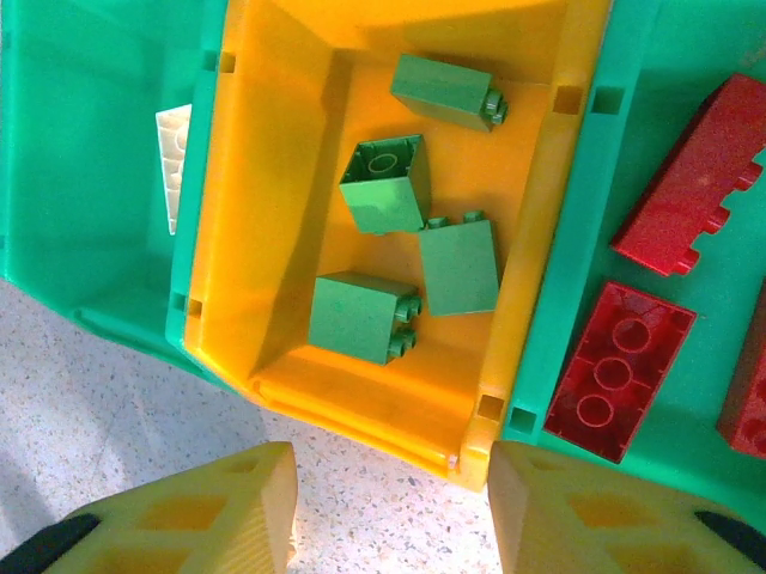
### Should the gripper move to the right or to the left in order to pull away from the green brick at (456, 251)?
left

### The gripper won't move. Which way, right or left in this image, does the red lego at (709, 164) have to travel to get in line with it?
left

### Should the gripper go up or down in the frame to approach the red lego at (709, 164)?
up

### To end up at the red lego at (709, 164), should the green lego at (439, 90) be nudged left or right?
right

### On screen, must the green lego at (439, 90) move down or up to reach the green brick at (456, 251)?
down

